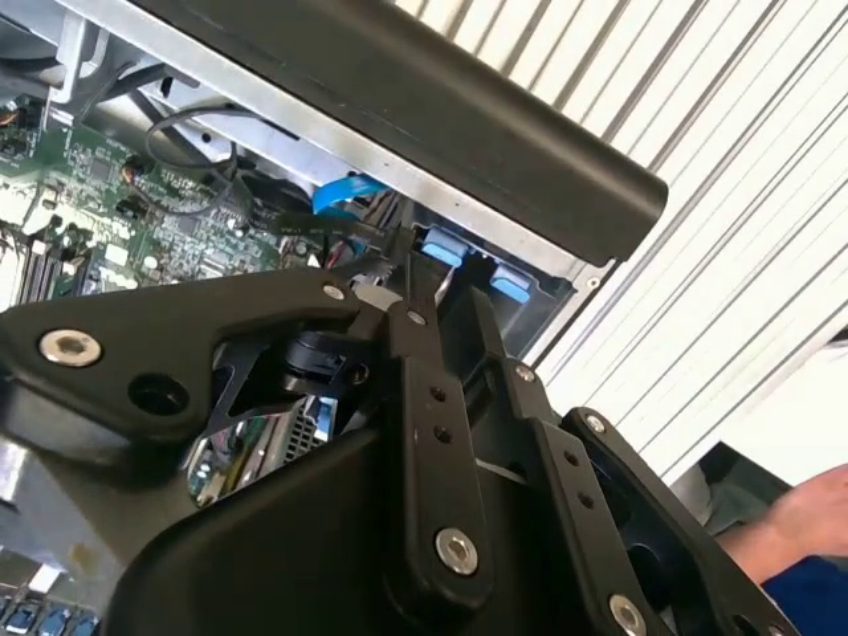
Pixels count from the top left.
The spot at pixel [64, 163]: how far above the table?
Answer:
1.5 cm
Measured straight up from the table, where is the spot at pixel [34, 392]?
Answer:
29.4 cm
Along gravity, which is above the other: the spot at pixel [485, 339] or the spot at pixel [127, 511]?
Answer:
The spot at pixel [127, 511]
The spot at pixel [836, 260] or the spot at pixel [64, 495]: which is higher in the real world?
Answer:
The spot at pixel [64, 495]
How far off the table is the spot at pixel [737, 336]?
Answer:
0.0 cm
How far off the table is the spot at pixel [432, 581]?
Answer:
30.5 cm
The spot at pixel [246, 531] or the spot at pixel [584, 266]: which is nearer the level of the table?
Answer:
The spot at pixel [584, 266]
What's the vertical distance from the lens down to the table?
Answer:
34.2 cm
